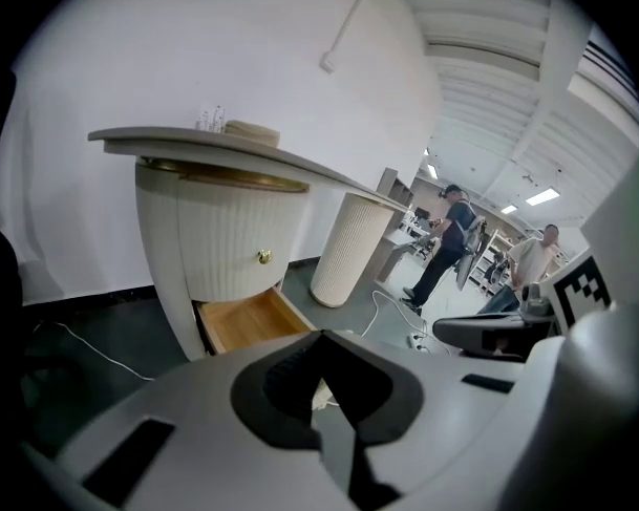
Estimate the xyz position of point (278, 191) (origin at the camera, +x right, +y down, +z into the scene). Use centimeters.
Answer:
(-6.0, -9.5, 22.0)

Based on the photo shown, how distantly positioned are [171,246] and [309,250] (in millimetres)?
1018

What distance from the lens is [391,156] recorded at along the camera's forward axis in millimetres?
1204

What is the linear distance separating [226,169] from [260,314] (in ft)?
1.336

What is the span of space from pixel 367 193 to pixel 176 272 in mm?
443

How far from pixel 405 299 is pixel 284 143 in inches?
78.63

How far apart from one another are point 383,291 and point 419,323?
0.410 meters

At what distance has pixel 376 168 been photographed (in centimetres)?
115.1

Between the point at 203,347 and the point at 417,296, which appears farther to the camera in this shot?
the point at 417,296

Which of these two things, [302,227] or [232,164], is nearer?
[232,164]

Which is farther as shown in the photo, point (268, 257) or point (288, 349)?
point (268, 257)

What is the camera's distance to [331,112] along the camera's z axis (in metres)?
0.650

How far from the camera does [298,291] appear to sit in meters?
1.029

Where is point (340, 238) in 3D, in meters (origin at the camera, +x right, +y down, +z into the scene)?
(0.109, -0.087, 0.811)

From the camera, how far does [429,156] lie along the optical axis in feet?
10.669

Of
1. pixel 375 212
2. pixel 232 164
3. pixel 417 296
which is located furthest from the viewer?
pixel 417 296

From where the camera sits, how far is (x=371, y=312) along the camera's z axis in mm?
1074

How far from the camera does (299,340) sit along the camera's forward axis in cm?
9.1

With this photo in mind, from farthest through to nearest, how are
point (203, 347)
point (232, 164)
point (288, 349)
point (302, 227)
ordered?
point (302, 227), point (203, 347), point (232, 164), point (288, 349)

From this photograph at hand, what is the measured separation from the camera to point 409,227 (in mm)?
3501

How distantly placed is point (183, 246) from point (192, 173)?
0.103m

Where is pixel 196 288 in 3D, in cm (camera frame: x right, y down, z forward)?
(-20.8, 5.5, 22.6)

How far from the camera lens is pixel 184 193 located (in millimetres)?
151
